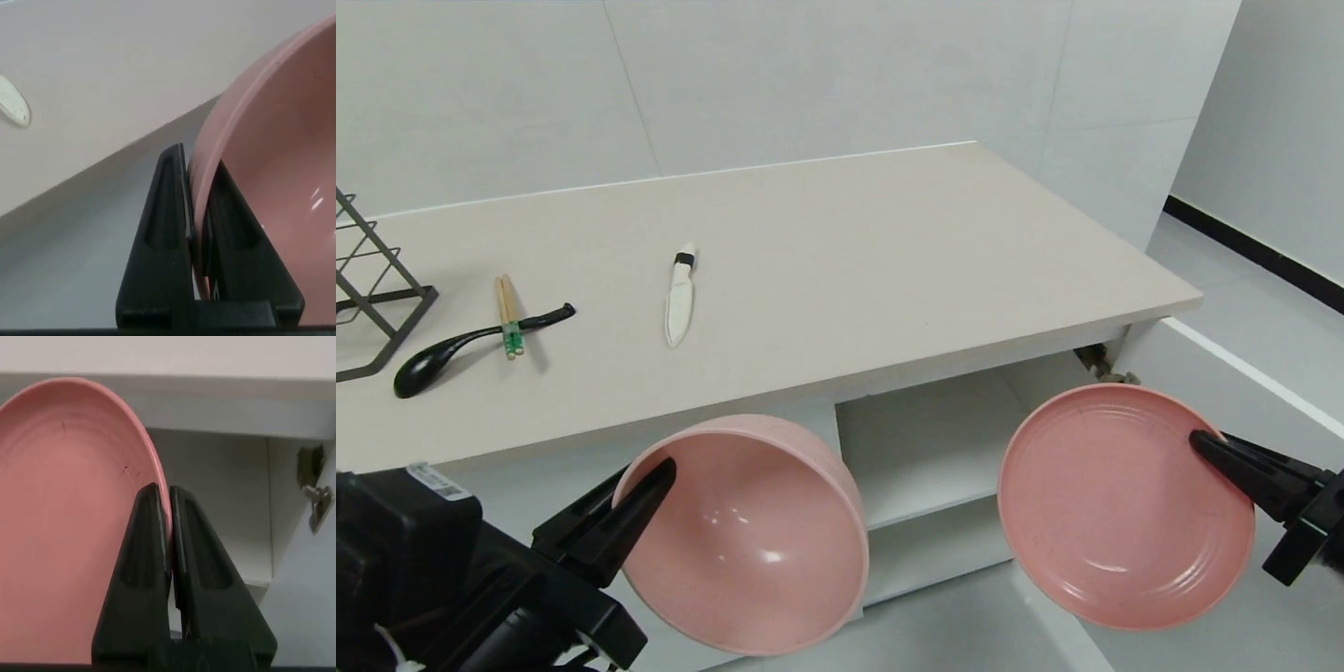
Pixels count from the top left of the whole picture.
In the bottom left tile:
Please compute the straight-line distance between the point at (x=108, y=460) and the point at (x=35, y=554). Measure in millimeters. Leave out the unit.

78

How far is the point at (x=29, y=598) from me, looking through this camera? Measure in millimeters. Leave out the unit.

185

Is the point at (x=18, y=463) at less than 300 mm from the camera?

Yes.

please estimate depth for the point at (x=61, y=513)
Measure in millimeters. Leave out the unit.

184

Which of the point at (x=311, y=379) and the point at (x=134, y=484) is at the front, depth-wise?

point at (x=134, y=484)

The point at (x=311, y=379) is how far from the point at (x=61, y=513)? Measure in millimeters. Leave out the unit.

207

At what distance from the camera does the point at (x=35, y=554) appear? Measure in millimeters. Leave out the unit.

190

